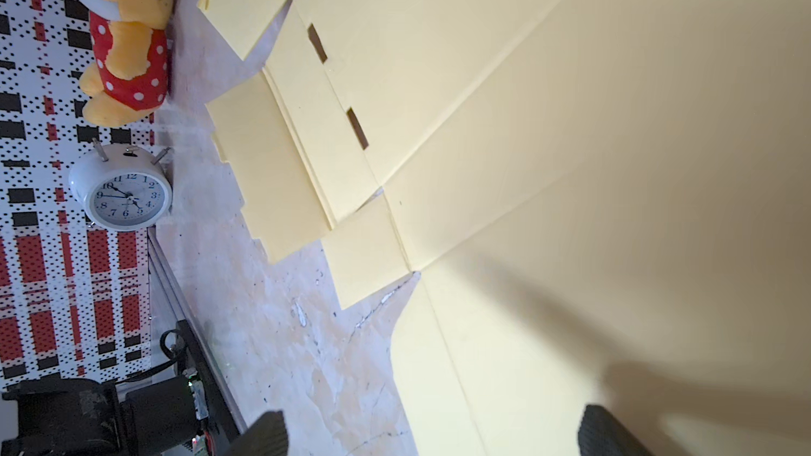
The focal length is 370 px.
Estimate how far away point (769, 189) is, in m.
0.074
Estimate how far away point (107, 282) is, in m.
0.572
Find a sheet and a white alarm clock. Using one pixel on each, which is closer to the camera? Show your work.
Sheet: pixel (633, 134), depth ~ 8.9 cm
White alarm clock: pixel (122, 188), depth ~ 40.6 cm
Compare the depths: 8.9 < 40.6
Answer: sheet
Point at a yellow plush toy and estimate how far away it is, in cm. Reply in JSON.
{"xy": [127, 40], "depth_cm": 33.5}
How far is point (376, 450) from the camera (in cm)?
18.5
